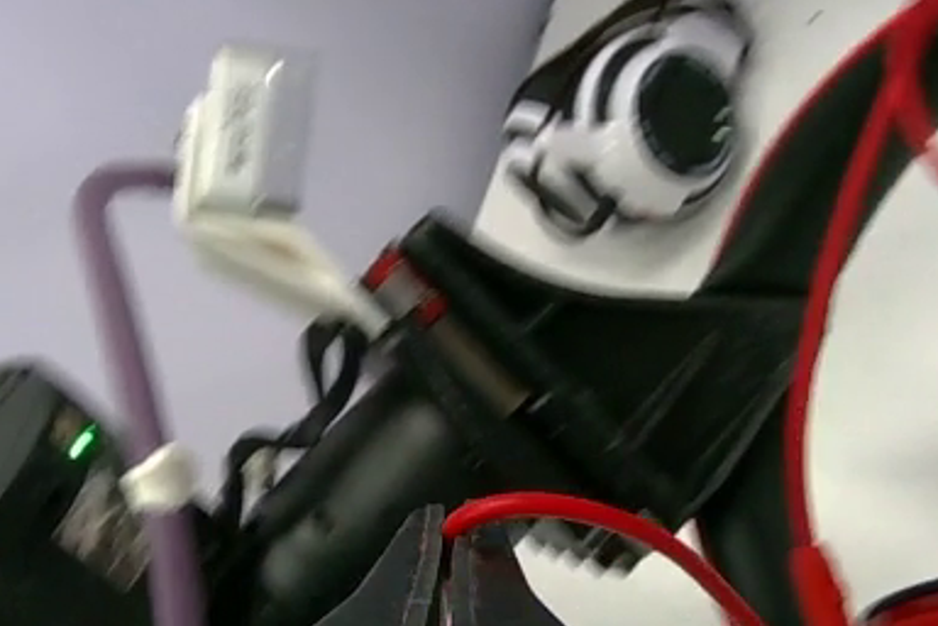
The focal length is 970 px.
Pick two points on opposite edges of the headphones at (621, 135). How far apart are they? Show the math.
Physical span ~ 15.4 cm
Endpoints: (534, 203), (751, 37)
Span in the image = sqrt((751 - 534)**2 + (203 - 37)**2) = 273 px
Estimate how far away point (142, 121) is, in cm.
69.1
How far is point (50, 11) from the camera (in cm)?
65.8
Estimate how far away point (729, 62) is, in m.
0.524
